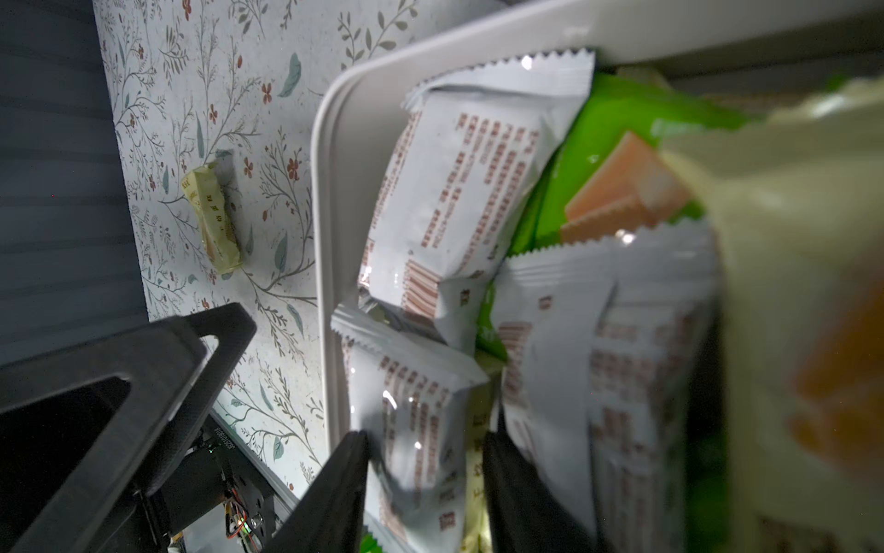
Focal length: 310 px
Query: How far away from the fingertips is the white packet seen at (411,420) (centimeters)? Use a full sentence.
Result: Right now, the white packet seen at (411,420) is 2.6cm from the gripper tips.
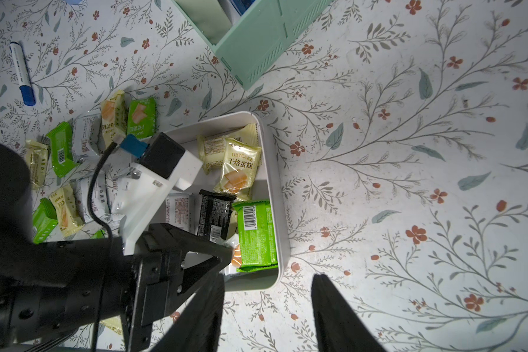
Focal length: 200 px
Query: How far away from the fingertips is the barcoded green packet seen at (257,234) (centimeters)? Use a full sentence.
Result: Right now, the barcoded green packet seen at (257,234) is 14.0cm from the gripper tips.
